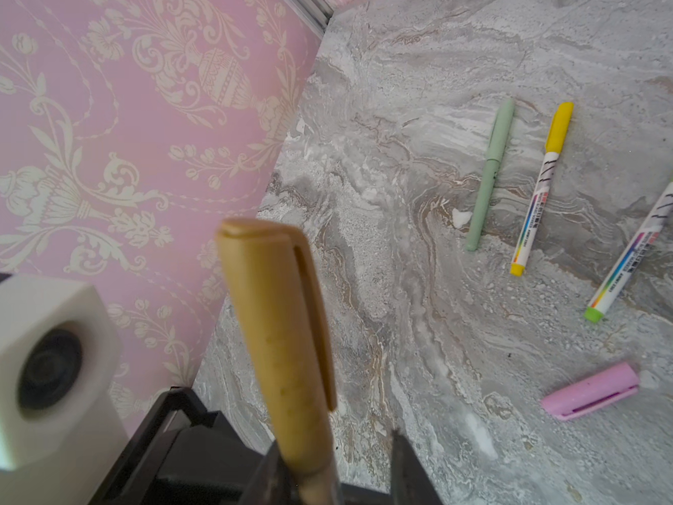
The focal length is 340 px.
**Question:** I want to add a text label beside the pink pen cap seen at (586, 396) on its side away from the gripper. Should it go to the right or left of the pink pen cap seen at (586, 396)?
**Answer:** right

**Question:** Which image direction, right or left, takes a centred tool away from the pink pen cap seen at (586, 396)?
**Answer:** left

